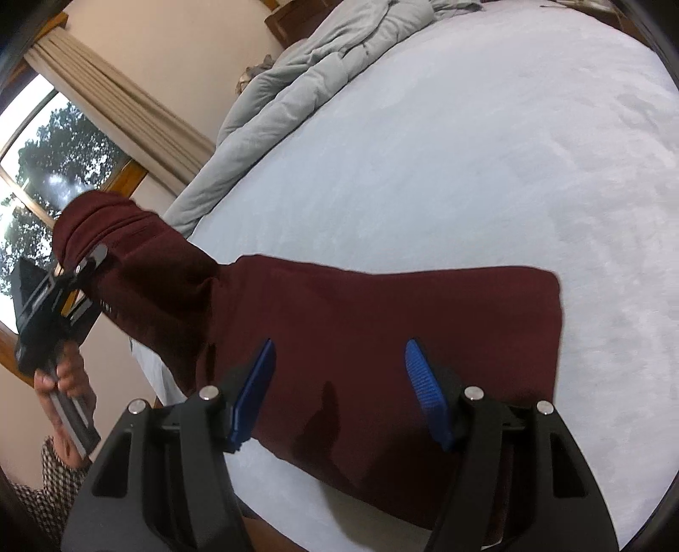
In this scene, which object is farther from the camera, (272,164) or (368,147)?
(272,164)

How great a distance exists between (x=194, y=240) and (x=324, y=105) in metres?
0.576

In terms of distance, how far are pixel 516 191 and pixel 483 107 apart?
0.191m

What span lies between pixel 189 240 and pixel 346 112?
576 mm

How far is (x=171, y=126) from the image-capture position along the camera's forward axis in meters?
1.069

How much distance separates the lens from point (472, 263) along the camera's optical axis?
18.0 centimetres

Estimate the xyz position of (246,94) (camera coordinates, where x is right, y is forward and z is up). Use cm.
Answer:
(-38.5, 81.8, 75.5)

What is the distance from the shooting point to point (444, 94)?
342 mm

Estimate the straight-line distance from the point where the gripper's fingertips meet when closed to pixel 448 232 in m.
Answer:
0.145

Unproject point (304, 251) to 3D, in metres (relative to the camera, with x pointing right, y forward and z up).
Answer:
(-0.045, 0.323, 0.034)

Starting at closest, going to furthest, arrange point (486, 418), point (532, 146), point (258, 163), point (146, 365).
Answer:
1. point (486, 418)
2. point (532, 146)
3. point (146, 365)
4. point (258, 163)

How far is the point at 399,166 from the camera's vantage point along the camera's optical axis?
0.305 metres

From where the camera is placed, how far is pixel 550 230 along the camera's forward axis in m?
0.146

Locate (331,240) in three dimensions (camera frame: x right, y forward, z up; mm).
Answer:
(-11, 306, 45)

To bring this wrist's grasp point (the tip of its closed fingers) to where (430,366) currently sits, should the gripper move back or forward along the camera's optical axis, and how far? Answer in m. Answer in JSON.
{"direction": "back", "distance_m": 0.036}

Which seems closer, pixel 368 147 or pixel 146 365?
pixel 368 147

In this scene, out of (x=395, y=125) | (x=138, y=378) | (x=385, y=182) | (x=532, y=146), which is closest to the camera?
(x=532, y=146)

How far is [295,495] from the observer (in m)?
0.163

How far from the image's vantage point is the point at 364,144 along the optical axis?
395 mm

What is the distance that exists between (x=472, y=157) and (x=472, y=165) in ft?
0.048

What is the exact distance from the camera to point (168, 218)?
665 mm

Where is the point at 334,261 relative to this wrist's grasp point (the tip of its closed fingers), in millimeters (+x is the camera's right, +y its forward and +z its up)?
(-8, 153, 55)

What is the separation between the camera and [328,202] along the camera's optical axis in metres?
0.357

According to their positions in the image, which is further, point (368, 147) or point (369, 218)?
point (368, 147)

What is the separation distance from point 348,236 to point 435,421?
23.9cm

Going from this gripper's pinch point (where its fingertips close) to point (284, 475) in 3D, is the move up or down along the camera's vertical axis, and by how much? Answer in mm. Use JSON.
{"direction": "down", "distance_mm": 139}

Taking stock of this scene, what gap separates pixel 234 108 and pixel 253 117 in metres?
0.149
